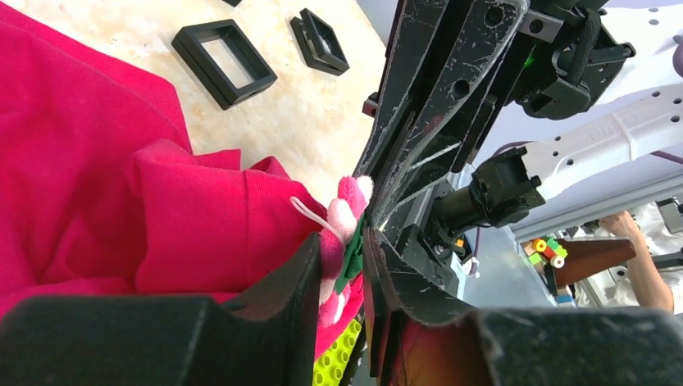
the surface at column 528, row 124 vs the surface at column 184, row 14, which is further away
the surface at column 528, row 124
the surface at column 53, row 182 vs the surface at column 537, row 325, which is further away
the surface at column 53, row 182
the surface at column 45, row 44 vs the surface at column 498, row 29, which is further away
the surface at column 45, row 44
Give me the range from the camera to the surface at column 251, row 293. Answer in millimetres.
about 84 mm
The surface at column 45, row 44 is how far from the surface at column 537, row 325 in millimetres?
about 259 mm
